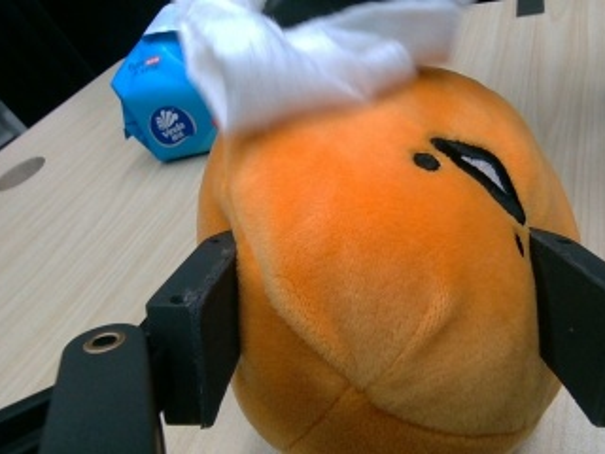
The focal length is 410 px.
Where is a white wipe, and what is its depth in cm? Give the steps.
Location: (269, 72)
Opposite edges: (186, 66), (418, 66)
Apparent size = 418 − 186 = 232 px
Actual size ≈ 5.4 cm
Distance from the camera = focal length × actual size / apparent size = 410 × 5.4 / 232 = 9.5 cm
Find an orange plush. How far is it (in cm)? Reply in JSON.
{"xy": [379, 199], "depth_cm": 7.5}
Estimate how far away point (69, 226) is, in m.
0.298
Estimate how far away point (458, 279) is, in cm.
7.2
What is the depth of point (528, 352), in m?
0.080
